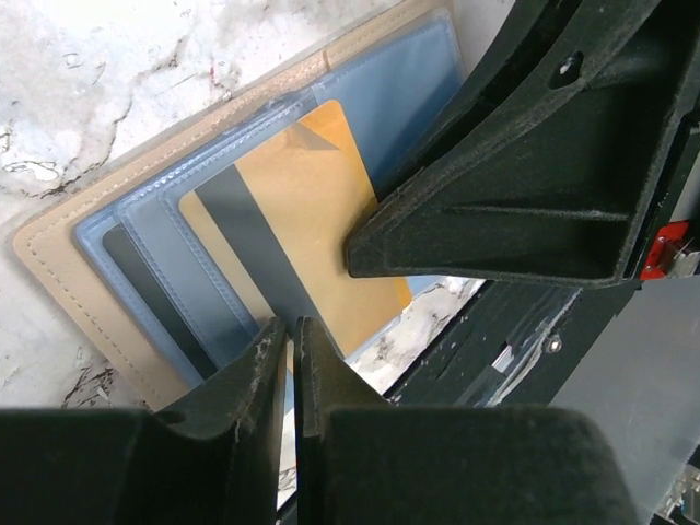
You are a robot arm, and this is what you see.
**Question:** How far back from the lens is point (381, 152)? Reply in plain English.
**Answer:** Point (381, 152) is at a depth of 0.163 meters.

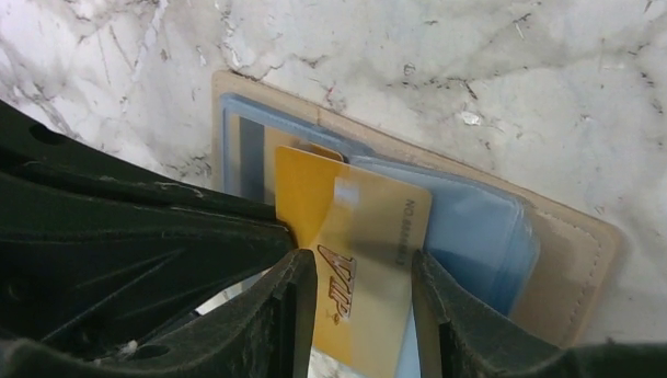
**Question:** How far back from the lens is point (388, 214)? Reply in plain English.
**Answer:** Point (388, 214) is at a depth of 0.147 meters.

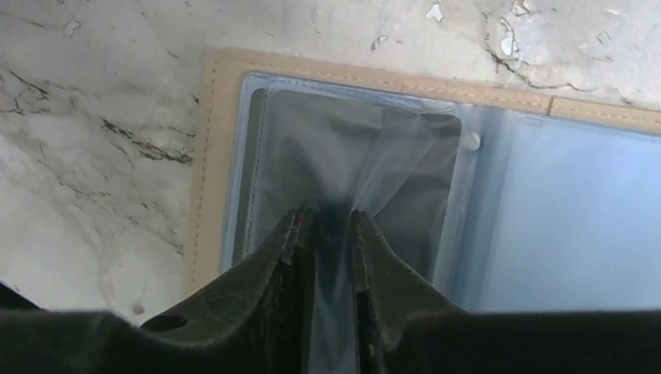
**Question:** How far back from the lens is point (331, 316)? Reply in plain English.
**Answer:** Point (331, 316) is at a depth of 0.169 meters.

